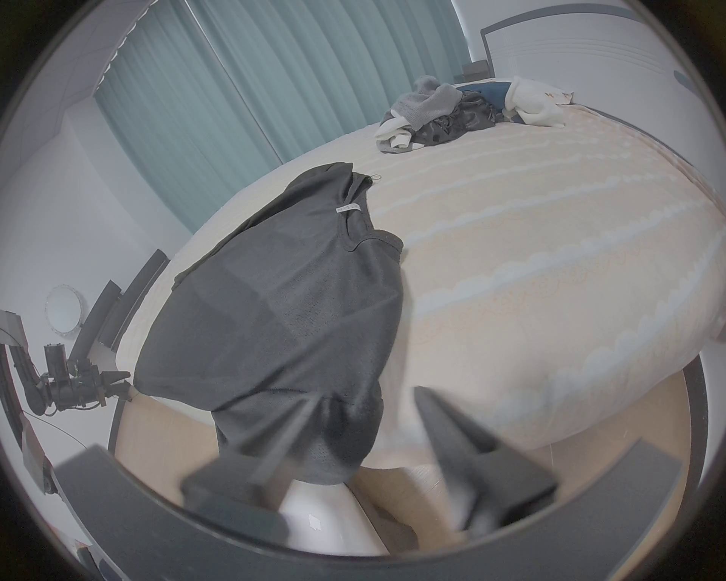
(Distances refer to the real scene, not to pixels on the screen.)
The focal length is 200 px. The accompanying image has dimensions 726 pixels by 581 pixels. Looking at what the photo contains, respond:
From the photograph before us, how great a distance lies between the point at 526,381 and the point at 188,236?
120.12 inches

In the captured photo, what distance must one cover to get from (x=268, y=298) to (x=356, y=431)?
151 millimetres

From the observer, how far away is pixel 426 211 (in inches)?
7.68

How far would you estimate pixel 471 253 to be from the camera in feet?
0.460

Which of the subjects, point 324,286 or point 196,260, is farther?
point 196,260

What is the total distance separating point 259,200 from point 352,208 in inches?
20.45

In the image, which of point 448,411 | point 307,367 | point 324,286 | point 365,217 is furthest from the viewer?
point 365,217

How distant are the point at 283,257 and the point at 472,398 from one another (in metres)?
0.242

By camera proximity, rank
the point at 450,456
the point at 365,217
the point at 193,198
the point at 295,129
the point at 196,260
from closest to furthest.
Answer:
the point at 450,456 < the point at 365,217 < the point at 196,260 < the point at 295,129 < the point at 193,198

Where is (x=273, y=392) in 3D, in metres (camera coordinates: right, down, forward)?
(-0.062, 0.071, 0.121)

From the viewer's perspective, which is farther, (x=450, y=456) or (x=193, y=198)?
(x=193, y=198)

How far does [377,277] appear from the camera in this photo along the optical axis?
5.76 inches

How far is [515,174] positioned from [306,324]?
0.289 m

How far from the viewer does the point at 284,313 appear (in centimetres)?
16.8

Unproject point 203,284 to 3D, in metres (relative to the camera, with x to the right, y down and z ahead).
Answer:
(-0.302, -0.011, 0.311)

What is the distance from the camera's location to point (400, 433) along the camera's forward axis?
9.3 cm

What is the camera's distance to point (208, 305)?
250mm

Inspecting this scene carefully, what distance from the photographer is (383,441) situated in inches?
3.78

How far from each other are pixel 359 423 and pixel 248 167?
210.0 centimetres

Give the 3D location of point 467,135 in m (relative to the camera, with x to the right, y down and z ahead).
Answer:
(0.228, -0.335, 0.324)

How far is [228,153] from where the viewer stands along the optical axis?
133.3 cm

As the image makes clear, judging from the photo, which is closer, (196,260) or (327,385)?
(327,385)

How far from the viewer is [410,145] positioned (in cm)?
34.4
